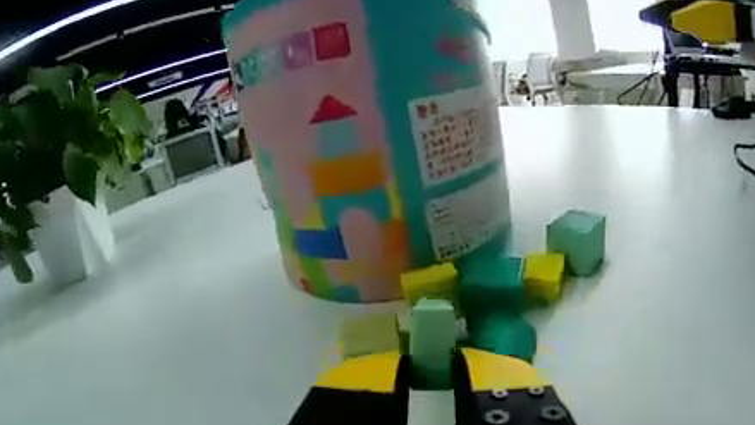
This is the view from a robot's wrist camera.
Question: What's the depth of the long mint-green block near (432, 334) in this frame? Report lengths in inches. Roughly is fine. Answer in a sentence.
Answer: Seen from the camera, the long mint-green block near (432, 334) lies at a depth of 5 inches.

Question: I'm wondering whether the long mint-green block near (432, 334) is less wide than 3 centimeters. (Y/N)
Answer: Y.

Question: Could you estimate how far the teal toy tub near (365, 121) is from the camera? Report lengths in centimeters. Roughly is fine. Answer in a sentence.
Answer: The z-distance from the camera to the teal toy tub near (365, 121) is 19 centimeters.

